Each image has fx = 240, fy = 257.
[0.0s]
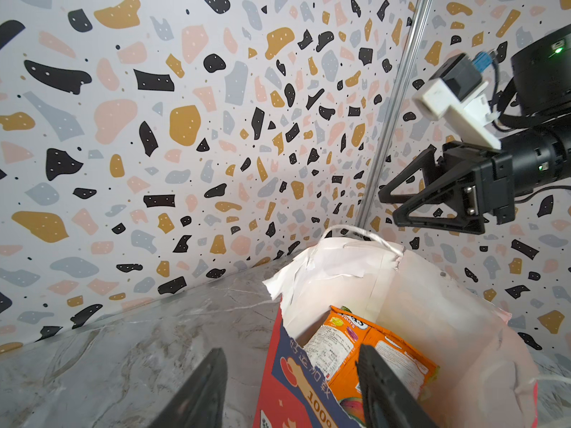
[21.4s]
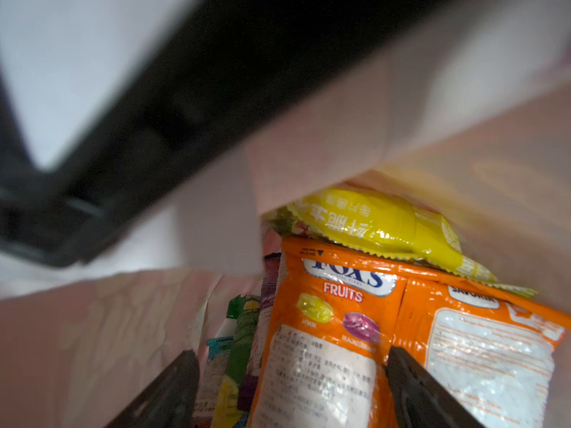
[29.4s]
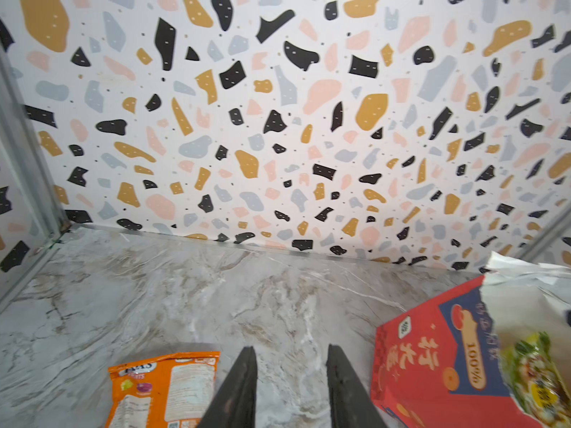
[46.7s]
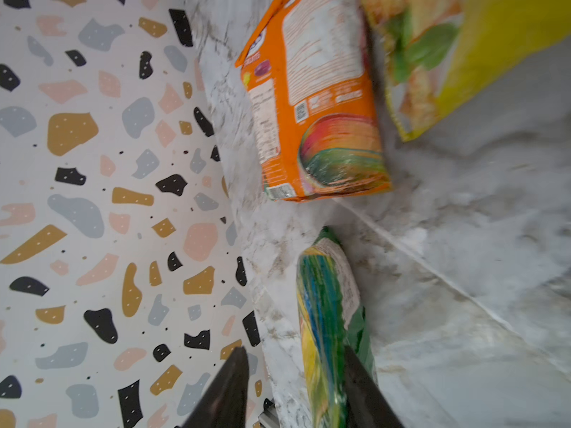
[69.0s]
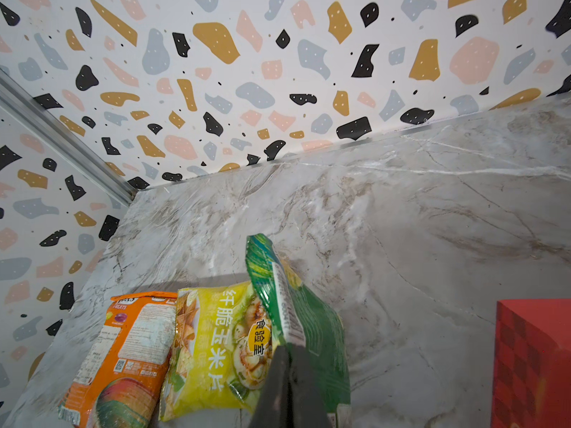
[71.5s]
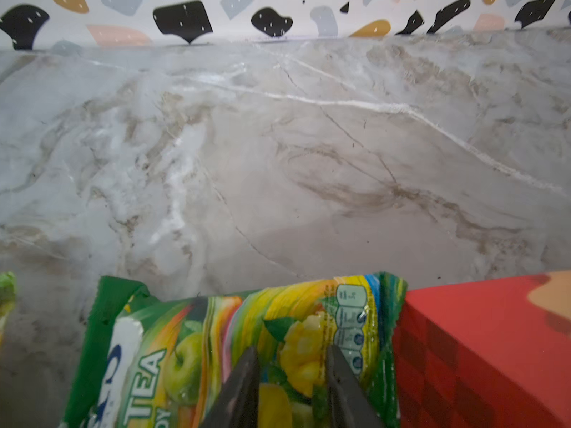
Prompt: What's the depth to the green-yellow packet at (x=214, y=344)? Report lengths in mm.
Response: 97

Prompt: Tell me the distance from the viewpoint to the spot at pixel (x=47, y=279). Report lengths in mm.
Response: 154

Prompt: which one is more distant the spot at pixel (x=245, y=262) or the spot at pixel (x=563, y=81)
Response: spot at pixel (x=563, y=81)

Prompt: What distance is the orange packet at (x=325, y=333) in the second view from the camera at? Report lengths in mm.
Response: 85

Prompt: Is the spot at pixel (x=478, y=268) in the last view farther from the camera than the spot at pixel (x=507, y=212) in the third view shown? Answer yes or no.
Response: No

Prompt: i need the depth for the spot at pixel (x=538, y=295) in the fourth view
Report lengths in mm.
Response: 121

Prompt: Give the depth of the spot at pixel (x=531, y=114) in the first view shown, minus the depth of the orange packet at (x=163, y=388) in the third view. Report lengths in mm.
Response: -59

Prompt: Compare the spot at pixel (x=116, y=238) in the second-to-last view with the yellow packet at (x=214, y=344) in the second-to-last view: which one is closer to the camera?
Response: yellow packet at (x=214, y=344) in the second-to-last view

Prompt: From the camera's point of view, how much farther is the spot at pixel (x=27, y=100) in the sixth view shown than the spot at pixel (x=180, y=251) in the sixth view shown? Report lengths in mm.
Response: 51

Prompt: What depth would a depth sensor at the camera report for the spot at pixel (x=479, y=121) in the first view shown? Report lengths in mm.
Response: 232

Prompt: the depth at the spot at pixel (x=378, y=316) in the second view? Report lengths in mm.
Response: 88

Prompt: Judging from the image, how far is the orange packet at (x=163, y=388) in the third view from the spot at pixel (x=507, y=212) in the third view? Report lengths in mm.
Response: 826

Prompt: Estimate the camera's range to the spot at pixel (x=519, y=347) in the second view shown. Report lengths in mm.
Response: 88

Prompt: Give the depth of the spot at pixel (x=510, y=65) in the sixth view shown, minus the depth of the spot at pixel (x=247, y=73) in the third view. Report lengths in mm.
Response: -108

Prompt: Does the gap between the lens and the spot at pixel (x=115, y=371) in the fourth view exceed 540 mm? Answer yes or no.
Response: No

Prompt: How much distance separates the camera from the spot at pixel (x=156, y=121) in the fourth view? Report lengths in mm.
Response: 380

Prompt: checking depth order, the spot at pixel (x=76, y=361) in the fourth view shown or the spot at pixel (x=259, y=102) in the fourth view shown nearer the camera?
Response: spot at pixel (x=259, y=102) in the fourth view shown

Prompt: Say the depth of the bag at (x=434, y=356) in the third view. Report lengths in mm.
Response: 273

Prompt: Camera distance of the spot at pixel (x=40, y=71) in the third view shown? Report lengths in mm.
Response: 380

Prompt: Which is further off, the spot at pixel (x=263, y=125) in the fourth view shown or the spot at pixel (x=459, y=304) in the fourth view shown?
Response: spot at pixel (x=263, y=125) in the fourth view shown

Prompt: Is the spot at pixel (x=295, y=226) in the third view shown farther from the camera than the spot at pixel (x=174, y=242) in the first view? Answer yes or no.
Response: Yes

